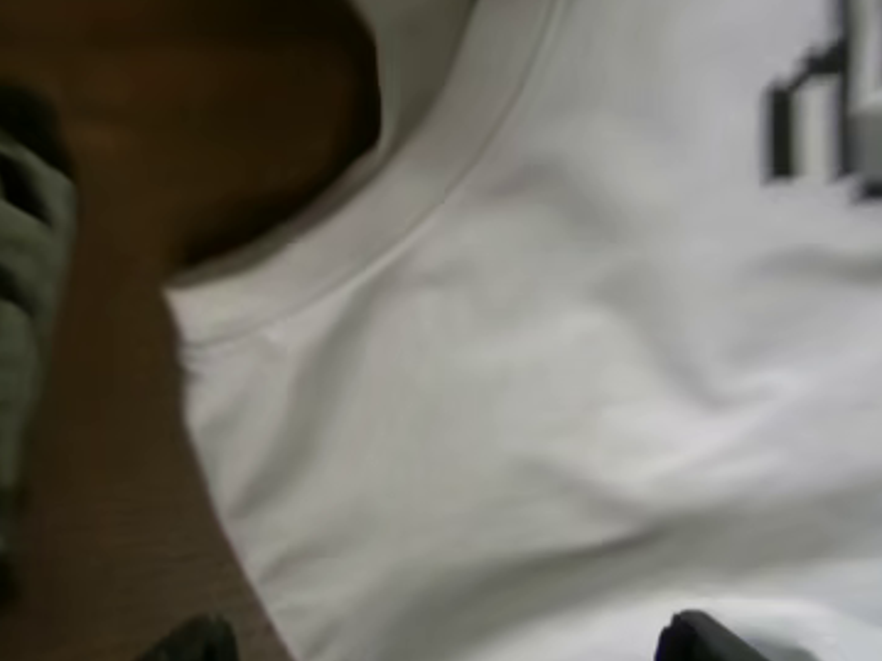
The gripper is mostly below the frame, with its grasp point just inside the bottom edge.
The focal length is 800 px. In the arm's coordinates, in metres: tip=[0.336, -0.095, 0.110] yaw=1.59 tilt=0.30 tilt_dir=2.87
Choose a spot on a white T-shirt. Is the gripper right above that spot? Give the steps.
White T-shirt: pixel (610, 387)
Where the gripper would land: (407, 424)
Offset right in the picture: about 0.055 m
Offset up in the picture: about 0.010 m
Picture right, in the arm's axes = (cos(yaw), sin(yaw)) = (cos(1.59), sin(1.59)) = (-0.019, 1.000)
Picture up, in the arm's axes = (-sin(yaw), cos(yaw)) = (-1.000, -0.019)
Move = offset right * picture right + offset up * picture up = 0.055 * (-0.019, 1.000) + 0.010 * (-1.000, -0.019) = (-0.011, 0.055) m
Target = tip + move = (0.336, -0.095) + (-0.011, 0.055) = (0.325, -0.040) m
Distance to move = sqrt((-0.011)^2 + 0.055^2) = 0.056 m
Lined up (within 0.02 m)? 0.056 >= 0.02, so no
